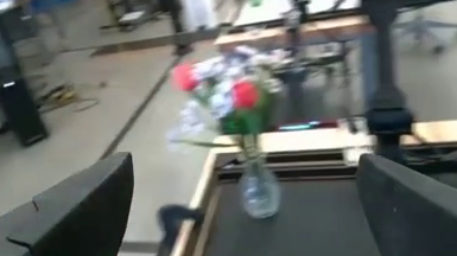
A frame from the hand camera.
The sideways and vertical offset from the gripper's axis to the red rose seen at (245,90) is 0.032 meters right and 0.113 meters down.
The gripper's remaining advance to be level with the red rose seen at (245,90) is 0.434 meters.
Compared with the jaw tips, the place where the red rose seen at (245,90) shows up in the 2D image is higher.
